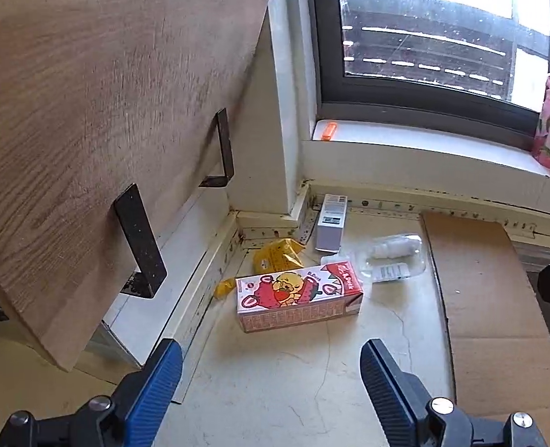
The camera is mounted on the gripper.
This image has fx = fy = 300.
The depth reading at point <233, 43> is 22.3 cm.
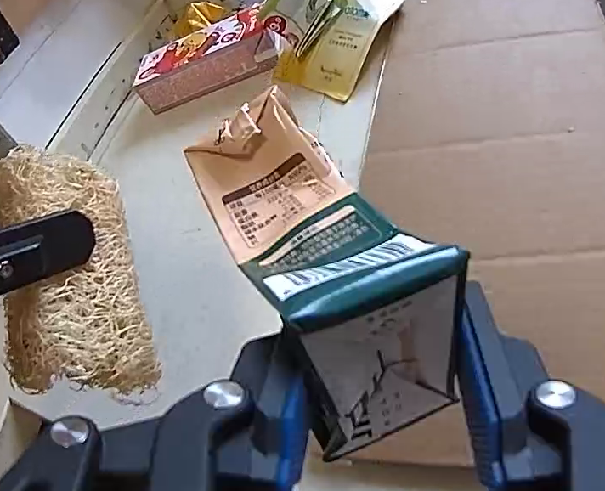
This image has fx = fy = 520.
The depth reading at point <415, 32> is 36.1 cm.
